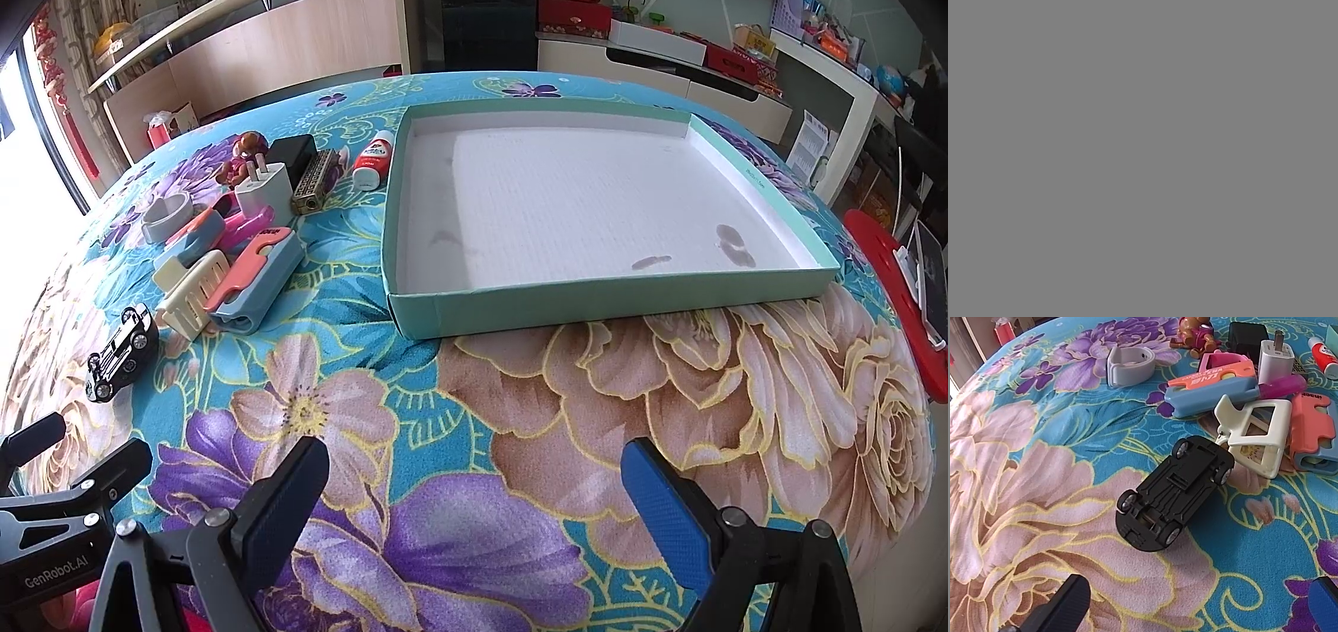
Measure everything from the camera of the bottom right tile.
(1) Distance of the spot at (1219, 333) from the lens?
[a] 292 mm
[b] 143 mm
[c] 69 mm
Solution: [a]
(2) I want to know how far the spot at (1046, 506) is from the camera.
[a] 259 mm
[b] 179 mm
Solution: [b]
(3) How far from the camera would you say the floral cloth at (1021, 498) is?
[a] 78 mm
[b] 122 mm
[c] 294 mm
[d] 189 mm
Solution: [d]
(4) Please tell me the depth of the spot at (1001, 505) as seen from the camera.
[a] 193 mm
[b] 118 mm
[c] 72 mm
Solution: [a]
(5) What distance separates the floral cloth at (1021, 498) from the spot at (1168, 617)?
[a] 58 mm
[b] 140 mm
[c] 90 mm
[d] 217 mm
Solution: [b]
